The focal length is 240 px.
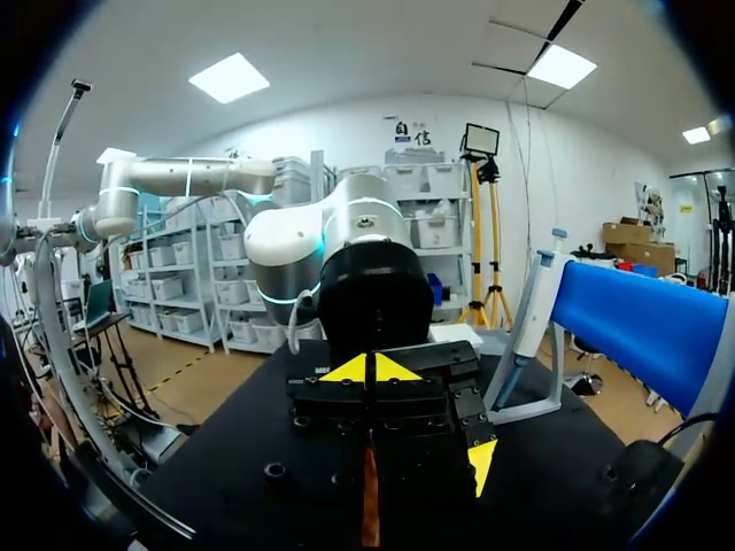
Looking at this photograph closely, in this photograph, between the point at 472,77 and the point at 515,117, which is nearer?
the point at 472,77

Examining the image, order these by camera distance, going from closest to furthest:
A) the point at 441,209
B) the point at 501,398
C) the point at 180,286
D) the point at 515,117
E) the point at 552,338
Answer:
1. the point at 501,398
2. the point at 552,338
3. the point at 441,209
4. the point at 515,117
5. the point at 180,286

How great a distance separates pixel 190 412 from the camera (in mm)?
1107

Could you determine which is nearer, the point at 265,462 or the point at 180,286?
the point at 265,462

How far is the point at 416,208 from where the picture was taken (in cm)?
210.7

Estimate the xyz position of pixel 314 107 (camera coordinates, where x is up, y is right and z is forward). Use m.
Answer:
(1.793, -0.649, 2.216)

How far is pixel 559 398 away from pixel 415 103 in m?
2.706

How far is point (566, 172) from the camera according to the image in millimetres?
2022

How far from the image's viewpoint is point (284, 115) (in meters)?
2.255

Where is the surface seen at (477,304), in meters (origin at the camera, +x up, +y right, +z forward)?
(-0.267, 0.765, 1.641)

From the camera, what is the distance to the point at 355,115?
2194 mm

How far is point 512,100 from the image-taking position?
195.4 cm

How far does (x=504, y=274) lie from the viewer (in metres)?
2.238

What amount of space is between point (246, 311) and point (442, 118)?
294.6 centimetres

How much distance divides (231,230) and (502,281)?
9.812 feet

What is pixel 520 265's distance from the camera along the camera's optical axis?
87.08 inches

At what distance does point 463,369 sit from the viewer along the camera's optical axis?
0.141m

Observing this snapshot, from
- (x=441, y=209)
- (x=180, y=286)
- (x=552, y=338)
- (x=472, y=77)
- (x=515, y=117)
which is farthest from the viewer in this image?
(x=180, y=286)

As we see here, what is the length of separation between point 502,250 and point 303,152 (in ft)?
7.565

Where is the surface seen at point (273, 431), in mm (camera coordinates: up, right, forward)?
(-273, -165, 314)

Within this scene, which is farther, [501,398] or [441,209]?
[441,209]

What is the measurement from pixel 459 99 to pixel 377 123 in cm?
99.0

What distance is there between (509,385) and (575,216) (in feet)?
9.868
